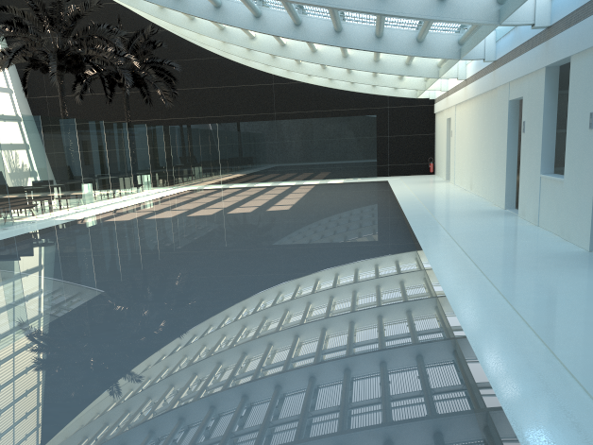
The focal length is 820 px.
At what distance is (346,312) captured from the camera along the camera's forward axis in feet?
27.4

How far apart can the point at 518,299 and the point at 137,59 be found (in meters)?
30.7

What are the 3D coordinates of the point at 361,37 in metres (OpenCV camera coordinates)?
(1.51, -4.17, 20.86)

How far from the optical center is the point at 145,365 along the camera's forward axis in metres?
6.56

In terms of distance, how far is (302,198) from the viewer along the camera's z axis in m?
27.1

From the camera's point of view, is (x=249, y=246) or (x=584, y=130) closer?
(x=584, y=130)

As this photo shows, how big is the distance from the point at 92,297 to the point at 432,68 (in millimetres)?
18735

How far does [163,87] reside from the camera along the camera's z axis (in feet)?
132

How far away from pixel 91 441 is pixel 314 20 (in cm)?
1725

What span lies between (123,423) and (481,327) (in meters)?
3.57

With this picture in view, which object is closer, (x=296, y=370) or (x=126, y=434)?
(x=126, y=434)

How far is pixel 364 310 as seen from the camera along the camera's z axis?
8.41 m

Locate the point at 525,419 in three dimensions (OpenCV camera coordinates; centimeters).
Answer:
(137, 114, 478)

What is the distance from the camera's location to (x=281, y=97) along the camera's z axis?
39844 mm

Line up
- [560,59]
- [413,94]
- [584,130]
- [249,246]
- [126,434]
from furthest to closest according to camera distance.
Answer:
[413,94] → [249,246] → [560,59] → [584,130] → [126,434]

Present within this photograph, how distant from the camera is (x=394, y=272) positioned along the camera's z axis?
1085 cm

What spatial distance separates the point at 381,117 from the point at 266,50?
43.7ft

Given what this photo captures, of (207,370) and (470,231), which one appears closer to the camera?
(207,370)

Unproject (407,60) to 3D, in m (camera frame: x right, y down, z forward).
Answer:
(3.22, -4.52, 25.82)

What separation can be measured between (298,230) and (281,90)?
23490mm

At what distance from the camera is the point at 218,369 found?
248 inches

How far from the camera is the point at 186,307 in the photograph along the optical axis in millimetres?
9040

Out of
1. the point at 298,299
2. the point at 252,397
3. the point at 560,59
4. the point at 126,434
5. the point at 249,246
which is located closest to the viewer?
the point at 126,434
